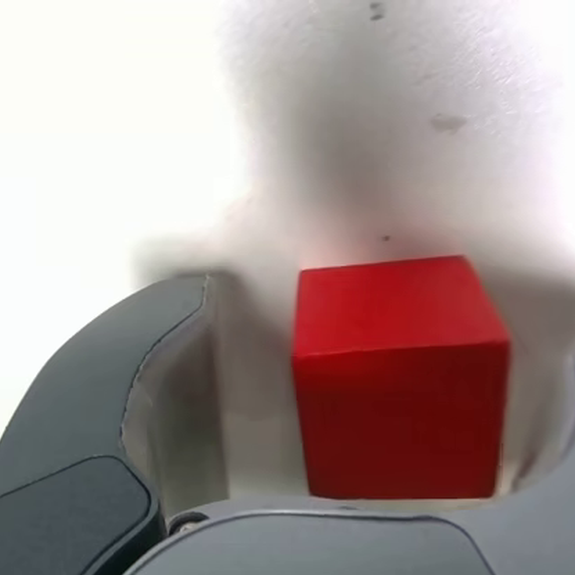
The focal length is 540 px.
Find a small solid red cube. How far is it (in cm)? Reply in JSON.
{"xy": [401, 381], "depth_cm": 10.5}
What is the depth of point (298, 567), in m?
0.056
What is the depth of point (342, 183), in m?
0.125
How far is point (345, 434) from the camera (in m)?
0.113
